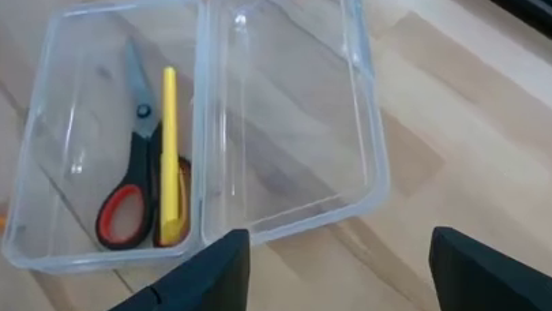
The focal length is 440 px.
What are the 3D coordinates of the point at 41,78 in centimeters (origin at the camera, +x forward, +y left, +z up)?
(37.5, 18.9, 6.2)

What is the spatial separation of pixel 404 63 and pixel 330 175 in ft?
0.376

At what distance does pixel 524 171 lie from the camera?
30.1cm

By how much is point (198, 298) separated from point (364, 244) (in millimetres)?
239

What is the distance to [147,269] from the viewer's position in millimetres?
306

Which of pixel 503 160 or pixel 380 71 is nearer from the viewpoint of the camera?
pixel 503 160

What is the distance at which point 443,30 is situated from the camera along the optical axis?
1.196 ft

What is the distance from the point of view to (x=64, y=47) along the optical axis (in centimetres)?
40.7

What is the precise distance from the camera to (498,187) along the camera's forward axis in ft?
0.979

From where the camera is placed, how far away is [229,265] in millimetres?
83

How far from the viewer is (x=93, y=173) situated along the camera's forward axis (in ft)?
1.131

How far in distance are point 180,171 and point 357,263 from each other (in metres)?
0.142

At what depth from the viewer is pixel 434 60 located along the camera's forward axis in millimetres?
353

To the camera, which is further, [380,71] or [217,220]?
[380,71]

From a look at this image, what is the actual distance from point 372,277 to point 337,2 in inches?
9.46

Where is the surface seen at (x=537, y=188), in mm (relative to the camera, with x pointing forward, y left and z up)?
(294, -182, -23)

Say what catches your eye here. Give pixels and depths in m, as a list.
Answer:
- yellow pen (168,152): 0.320 m
